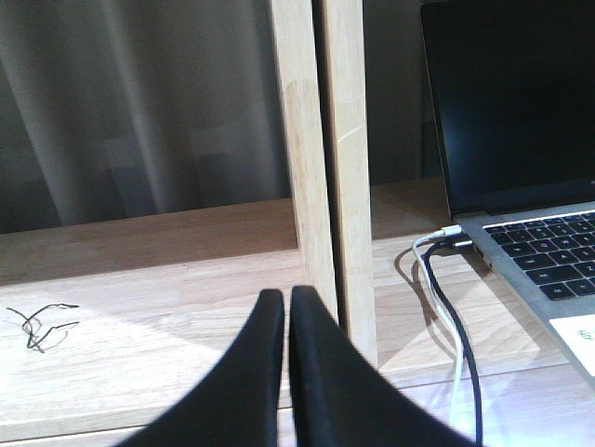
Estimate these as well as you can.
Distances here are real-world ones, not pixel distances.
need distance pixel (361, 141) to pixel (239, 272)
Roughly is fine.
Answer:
Roughly 23 cm
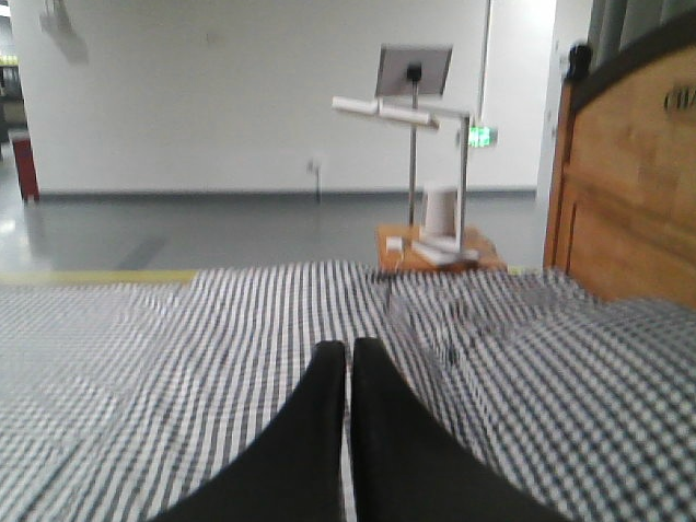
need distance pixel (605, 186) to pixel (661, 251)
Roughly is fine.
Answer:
Roughly 25 cm
